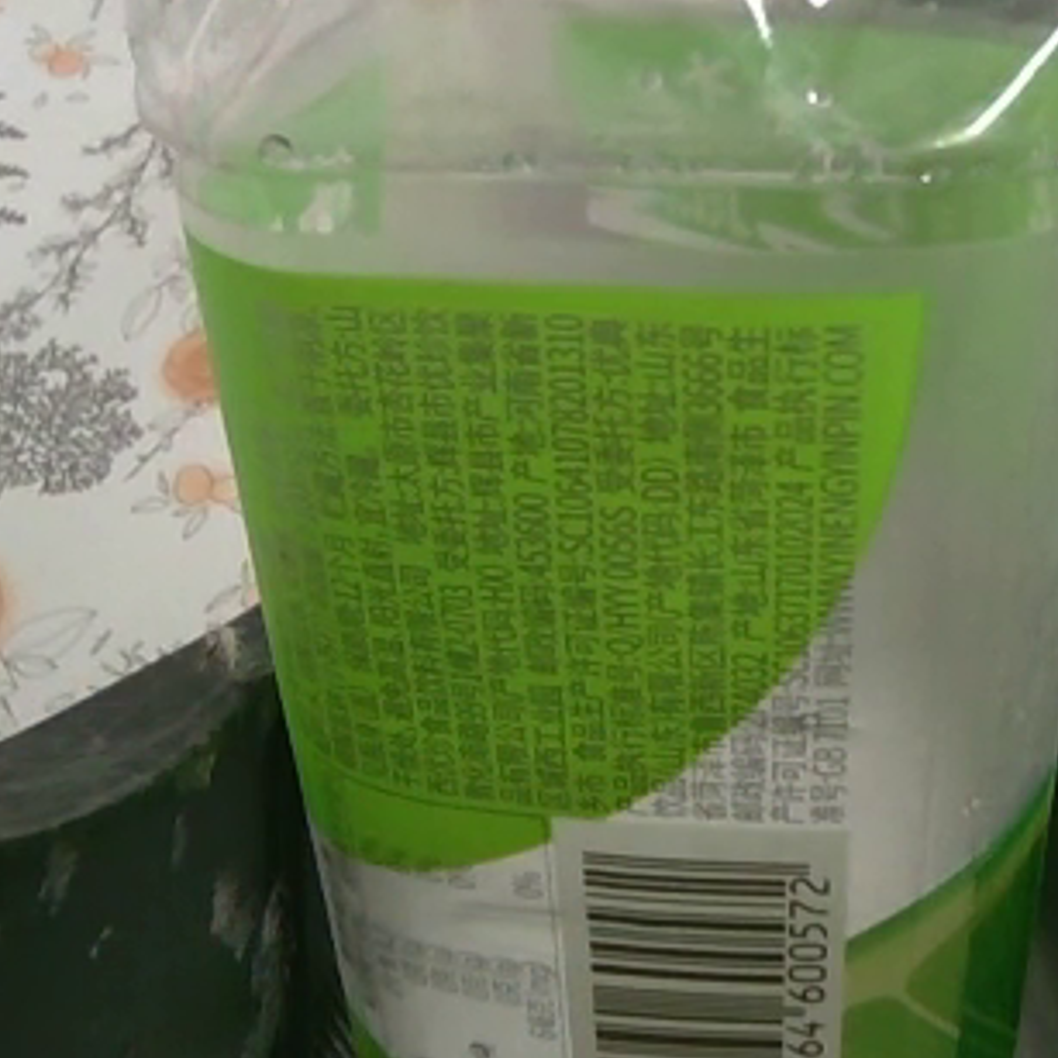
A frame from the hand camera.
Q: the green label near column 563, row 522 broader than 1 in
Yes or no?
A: yes
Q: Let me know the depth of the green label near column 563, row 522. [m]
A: 0.077
